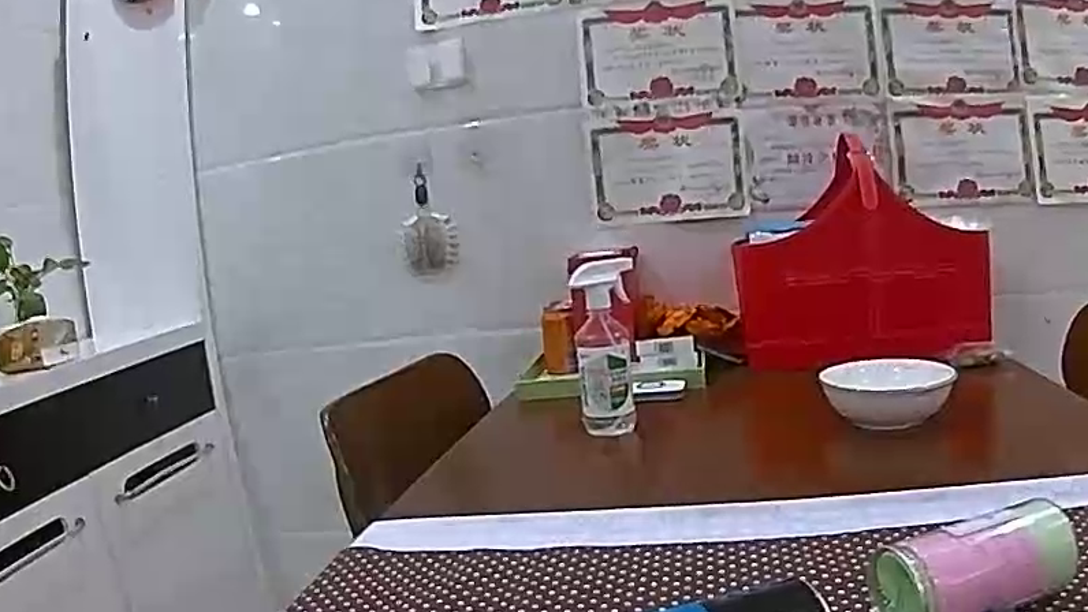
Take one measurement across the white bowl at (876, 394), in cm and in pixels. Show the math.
Real size ~ 15.0 cm
Opposite edges: (824, 394), (949, 394)
Size in pixels = 949 - 824 = 125 px
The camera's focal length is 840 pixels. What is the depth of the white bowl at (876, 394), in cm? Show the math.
Depth = focal length * real size / size in pixels = 840 * 15.0 / 125 = 100.8 cm
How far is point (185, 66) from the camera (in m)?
1.486
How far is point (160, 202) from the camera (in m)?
1.546
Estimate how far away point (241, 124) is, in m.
1.519
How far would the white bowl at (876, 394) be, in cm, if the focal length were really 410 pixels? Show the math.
Depth = focal length * real size / size in pixels = 410 * 15.0 / 125 = 49.2 cm
